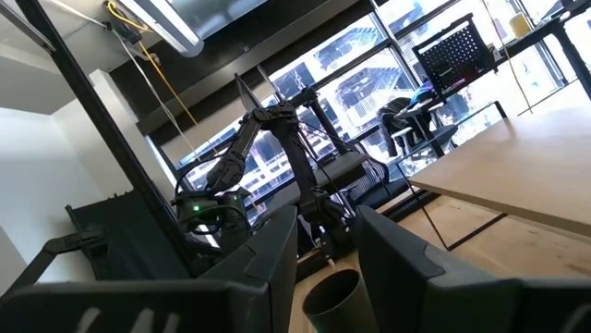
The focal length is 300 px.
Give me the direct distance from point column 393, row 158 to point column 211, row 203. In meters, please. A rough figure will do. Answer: It comes to 3.29 meters.
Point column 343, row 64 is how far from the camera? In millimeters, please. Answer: Looks like 3667 millimeters.
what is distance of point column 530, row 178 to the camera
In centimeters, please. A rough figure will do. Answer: 29 centimeters, roughly.
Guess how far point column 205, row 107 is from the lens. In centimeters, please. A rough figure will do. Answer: The depth is 368 centimeters.
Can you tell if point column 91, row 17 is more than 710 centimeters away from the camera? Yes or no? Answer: No.
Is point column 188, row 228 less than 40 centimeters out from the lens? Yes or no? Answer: No.
